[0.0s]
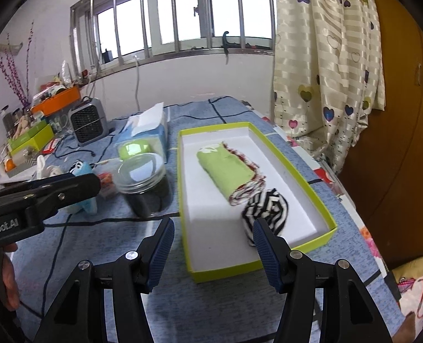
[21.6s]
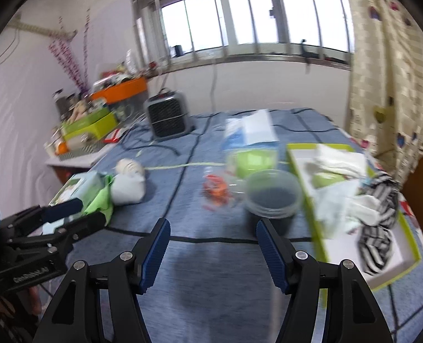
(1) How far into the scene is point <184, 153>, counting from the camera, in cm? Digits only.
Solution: 38.7
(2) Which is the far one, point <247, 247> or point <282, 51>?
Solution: point <282, 51>
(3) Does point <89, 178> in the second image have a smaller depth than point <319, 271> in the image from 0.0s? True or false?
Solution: False
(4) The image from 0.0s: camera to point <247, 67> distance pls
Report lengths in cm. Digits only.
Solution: 62.9
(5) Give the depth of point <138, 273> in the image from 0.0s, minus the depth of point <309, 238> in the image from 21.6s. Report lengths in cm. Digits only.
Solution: -10.9
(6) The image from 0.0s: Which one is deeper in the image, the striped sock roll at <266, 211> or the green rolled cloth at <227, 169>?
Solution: green rolled cloth
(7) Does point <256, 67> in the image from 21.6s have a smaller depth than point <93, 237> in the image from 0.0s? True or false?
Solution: False
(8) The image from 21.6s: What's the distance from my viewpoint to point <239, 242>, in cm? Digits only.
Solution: 19.0
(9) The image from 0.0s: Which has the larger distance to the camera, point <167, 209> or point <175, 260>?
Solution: point <167, 209>
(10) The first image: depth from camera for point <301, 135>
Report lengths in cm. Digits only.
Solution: 66.8
